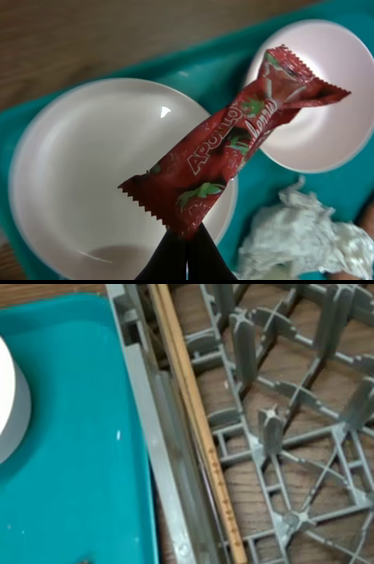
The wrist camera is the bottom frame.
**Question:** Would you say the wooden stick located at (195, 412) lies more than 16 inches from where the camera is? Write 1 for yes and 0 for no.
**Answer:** 0

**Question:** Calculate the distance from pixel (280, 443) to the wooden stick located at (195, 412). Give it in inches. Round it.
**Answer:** 2 inches

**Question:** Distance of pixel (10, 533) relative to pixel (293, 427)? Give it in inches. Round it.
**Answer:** 8 inches

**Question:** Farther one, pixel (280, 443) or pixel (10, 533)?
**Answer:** pixel (10, 533)

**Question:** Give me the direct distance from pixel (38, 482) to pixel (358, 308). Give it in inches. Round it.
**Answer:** 10 inches

